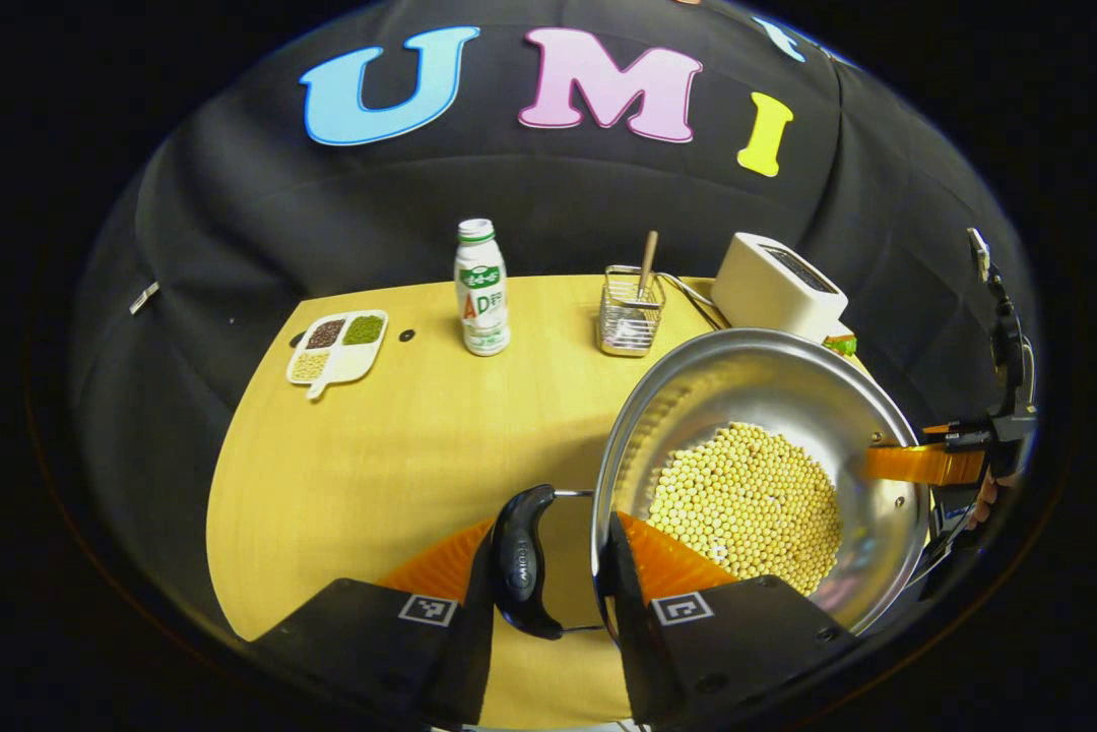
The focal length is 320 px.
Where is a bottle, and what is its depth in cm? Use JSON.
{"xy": [476, 267], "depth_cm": 33.7}
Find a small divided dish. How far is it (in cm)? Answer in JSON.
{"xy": [328, 362], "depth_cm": 39.4}
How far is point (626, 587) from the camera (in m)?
0.077
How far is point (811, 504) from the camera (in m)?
0.171
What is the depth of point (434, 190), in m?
0.490
